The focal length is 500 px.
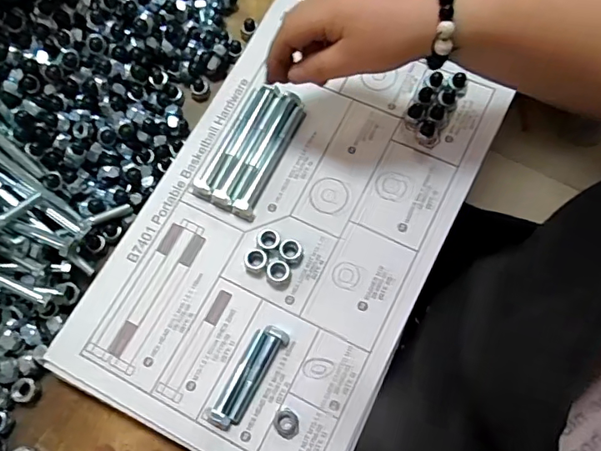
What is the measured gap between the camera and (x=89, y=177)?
0.417m

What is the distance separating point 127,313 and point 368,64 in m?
0.249

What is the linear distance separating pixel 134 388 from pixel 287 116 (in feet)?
0.819

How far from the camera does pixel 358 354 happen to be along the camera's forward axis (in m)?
0.362

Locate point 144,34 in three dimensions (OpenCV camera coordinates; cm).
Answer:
(-13.6, -16.4, 43.3)

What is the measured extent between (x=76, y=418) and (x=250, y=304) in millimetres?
158

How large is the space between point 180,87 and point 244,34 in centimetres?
8.0

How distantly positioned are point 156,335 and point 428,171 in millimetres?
251

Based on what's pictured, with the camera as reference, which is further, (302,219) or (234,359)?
(302,219)

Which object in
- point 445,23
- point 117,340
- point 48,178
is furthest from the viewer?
point 48,178

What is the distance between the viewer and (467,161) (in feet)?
1.383

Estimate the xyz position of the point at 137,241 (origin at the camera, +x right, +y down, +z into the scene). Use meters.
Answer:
(-0.131, 0.013, 0.389)

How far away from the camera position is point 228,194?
39.4cm

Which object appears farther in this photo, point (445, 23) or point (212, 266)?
point (212, 266)

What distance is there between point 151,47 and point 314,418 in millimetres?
337

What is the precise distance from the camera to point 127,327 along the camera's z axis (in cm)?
36.4

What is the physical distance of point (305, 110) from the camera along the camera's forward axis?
0.439 metres

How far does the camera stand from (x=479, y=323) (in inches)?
9.60

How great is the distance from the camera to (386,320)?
14.71 inches

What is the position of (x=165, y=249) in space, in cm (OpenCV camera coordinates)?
(-10.8, 2.0, 38.9)

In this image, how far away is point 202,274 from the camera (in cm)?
38.2

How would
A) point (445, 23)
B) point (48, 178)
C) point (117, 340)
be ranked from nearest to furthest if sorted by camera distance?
point (445, 23) → point (117, 340) → point (48, 178)

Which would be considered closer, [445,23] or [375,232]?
[445,23]
